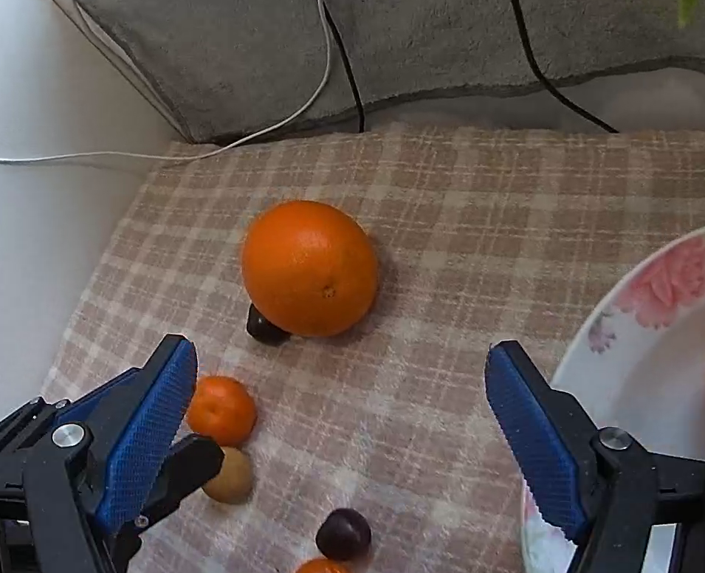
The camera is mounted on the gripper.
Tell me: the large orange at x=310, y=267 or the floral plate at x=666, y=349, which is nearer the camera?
The floral plate
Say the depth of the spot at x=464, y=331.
8.1 inches
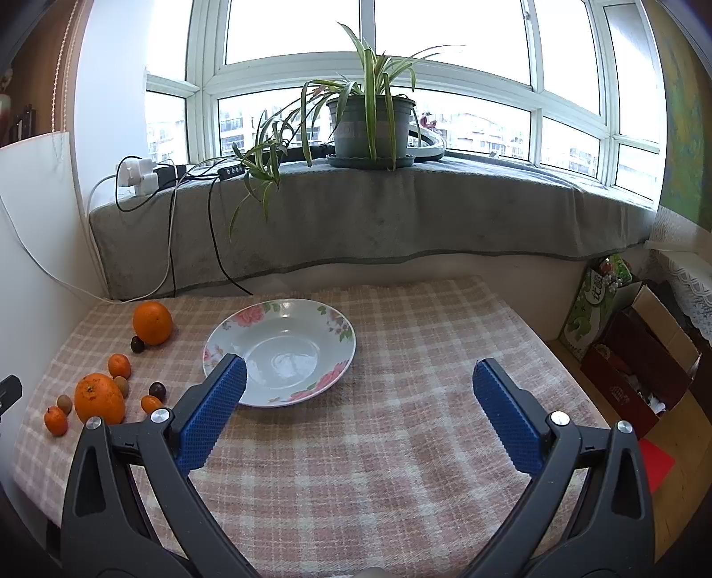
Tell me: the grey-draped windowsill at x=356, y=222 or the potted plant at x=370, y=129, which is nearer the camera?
The potted plant
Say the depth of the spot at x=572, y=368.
21.5 inches
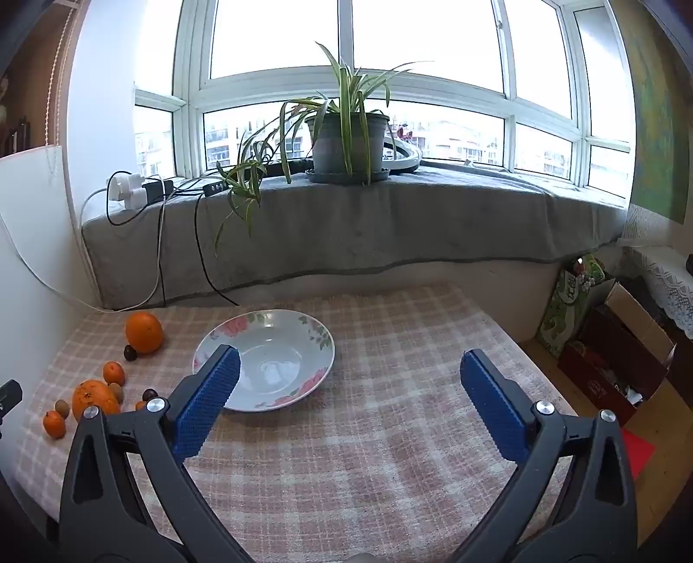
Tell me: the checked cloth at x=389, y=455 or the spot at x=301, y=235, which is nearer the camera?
The checked cloth at x=389, y=455
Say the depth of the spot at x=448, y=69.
38.5 inches
